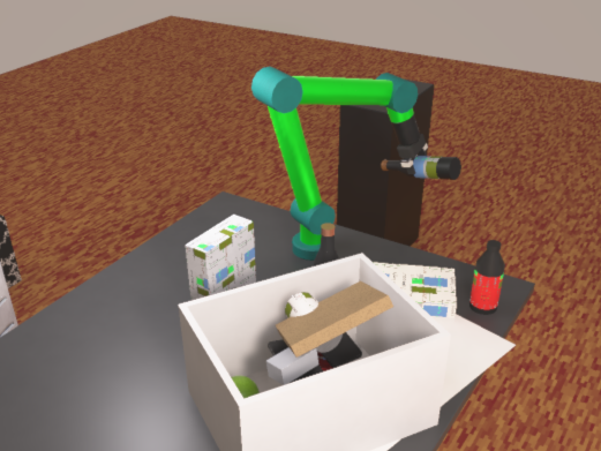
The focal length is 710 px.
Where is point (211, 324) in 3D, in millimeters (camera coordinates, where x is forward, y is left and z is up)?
(1355, 172, -192)

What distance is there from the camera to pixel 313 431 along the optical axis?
1189 millimetres

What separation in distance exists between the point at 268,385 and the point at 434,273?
535 mm

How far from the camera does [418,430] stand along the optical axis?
4.351 ft

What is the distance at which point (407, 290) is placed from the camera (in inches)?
65.81

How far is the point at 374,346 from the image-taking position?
58.51 inches

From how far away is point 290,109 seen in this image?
5.272 feet

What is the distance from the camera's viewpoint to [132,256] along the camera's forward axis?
1872mm

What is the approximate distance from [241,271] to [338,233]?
440 millimetres

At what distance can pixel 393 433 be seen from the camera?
1.295m

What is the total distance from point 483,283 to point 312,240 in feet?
1.506

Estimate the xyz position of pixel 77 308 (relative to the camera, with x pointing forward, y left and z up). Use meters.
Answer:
(1.670, 0.534, -0.199)

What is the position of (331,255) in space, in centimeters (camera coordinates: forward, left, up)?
(156.1, -6.8, -6.6)

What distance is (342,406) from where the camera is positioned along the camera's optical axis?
46.94 inches

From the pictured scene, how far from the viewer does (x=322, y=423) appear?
119.0 centimetres
